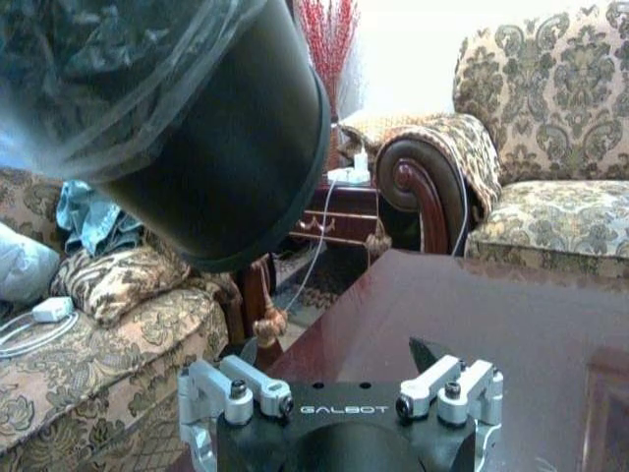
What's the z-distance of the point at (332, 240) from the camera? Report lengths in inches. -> 58.2 inches.
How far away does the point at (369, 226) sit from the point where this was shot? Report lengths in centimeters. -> 135.8 centimeters.
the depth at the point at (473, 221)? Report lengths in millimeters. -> 1045 millimeters.
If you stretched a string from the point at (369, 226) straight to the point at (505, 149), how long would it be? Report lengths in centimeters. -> 65.1 centimeters.
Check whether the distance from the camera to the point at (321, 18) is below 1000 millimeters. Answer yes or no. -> No.
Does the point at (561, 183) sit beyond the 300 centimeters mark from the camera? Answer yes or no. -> No.
